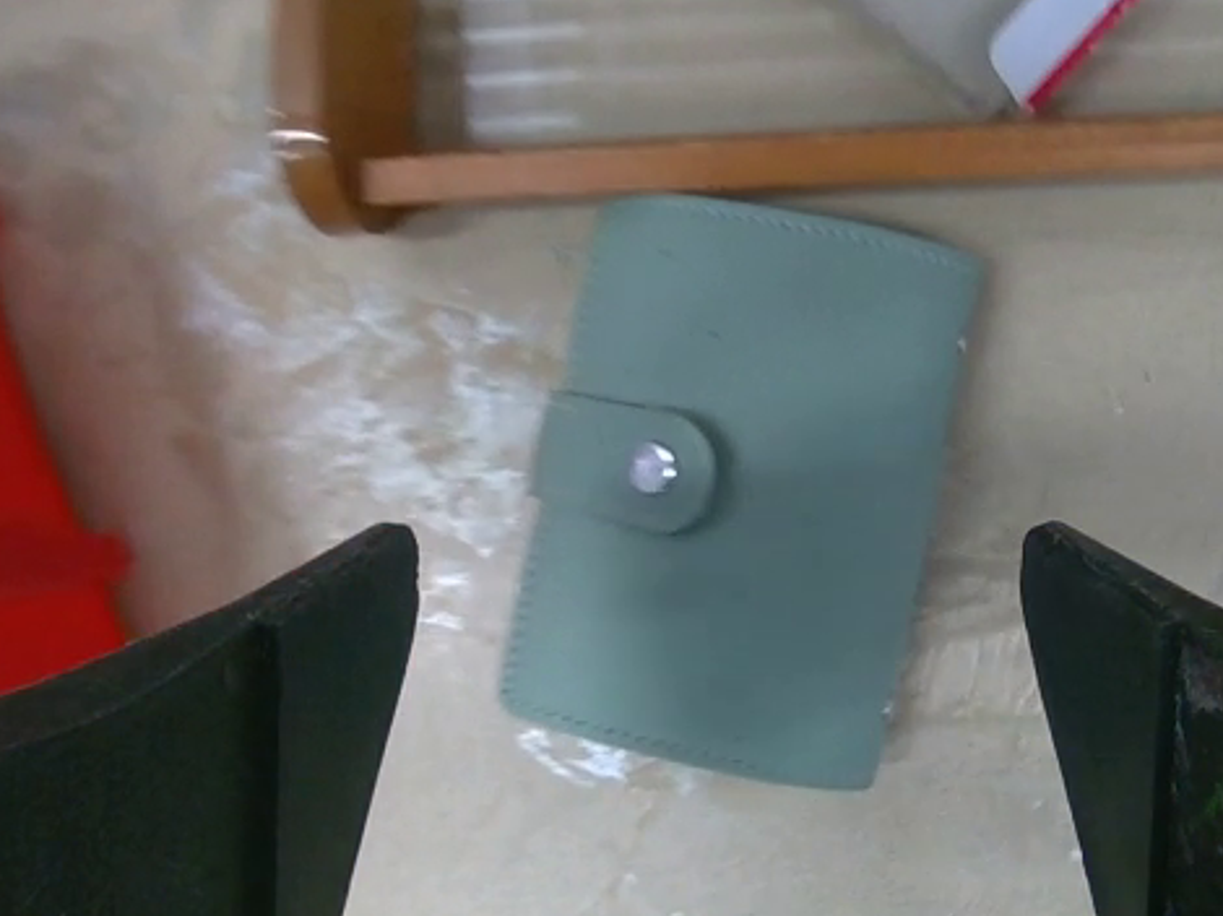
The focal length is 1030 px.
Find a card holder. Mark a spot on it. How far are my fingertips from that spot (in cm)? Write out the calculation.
Where the fingertips would meet: pixel (717, 546), depth ≈ 15.0 cm
Card holder: pixel (750, 490), depth ≈ 19.4 cm
Ahead = object depth - fingertip depth = 19.4 - 15.0 = 4.4 cm
Right of the fingertips ≈ 0.6 cm
Down from the fingertips ≈ -0.6 cm
Total distance = sqrt(ahead^2 + right^2 + down^2) = sqrt(4.4^2 + 0.6^2 + (-0.6)^2) = 4.5 cm
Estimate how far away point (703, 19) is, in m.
0.220
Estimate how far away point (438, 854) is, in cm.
22.2
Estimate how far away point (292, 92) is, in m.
0.193
